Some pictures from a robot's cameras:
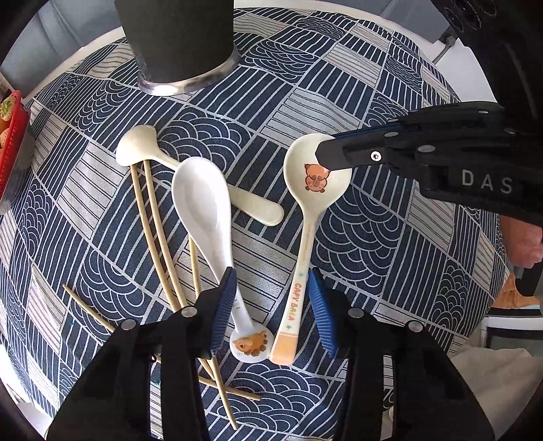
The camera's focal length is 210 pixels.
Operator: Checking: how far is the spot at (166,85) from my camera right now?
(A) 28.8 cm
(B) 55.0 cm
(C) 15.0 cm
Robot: (C) 15.0 cm
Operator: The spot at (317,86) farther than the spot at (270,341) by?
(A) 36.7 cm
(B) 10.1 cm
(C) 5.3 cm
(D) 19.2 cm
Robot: (C) 5.3 cm
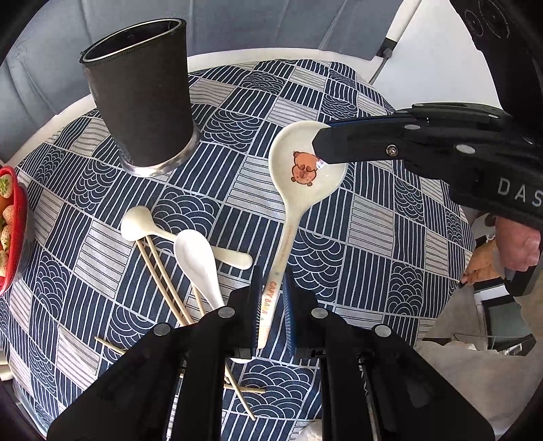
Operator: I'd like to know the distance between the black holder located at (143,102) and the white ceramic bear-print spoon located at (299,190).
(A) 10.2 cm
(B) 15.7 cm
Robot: (B) 15.7 cm
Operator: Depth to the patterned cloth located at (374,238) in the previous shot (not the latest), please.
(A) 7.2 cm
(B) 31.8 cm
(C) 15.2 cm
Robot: (C) 15.2 cm
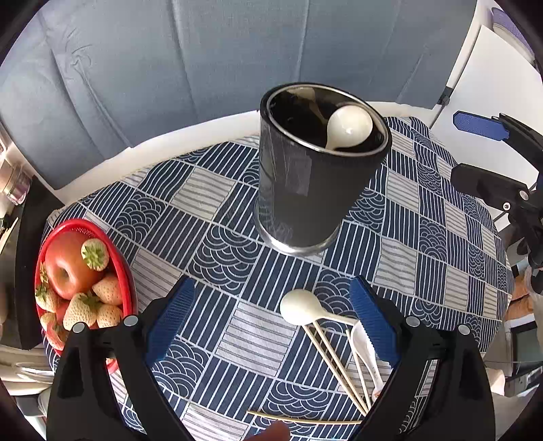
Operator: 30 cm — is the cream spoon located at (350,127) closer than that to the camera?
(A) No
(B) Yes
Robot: (B) Yes
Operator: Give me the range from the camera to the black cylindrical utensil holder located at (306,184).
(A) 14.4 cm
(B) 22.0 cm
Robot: (A) 14.4 cm
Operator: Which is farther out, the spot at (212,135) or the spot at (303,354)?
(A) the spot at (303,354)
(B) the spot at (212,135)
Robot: (B) the spot at (212,135)
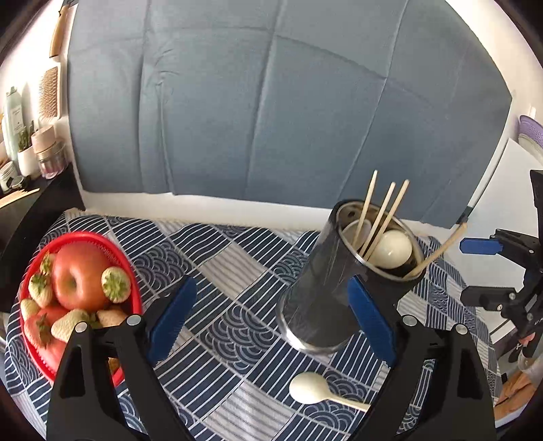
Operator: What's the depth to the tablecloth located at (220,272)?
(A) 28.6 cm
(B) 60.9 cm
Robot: (A) 28.6 cm
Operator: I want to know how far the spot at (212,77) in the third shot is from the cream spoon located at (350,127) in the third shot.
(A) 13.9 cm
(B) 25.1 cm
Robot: (B) 25.1 cm
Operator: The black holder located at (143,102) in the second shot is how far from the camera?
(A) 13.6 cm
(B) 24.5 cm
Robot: (A) 13.6 cm
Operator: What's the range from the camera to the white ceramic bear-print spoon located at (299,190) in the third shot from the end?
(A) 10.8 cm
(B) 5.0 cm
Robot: (A) 10.8 cm
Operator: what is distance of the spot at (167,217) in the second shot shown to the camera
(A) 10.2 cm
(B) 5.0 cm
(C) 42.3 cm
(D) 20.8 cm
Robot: (D) 20.8 cm
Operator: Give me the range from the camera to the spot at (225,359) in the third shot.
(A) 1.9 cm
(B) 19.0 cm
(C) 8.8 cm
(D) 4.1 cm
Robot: (B) 19.0 cm
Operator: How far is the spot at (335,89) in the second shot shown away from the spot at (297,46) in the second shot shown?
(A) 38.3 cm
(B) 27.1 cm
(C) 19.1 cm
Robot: (C) 19.1 cm
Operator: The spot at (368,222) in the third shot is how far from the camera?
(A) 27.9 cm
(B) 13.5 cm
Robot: (A) 27.9 cm
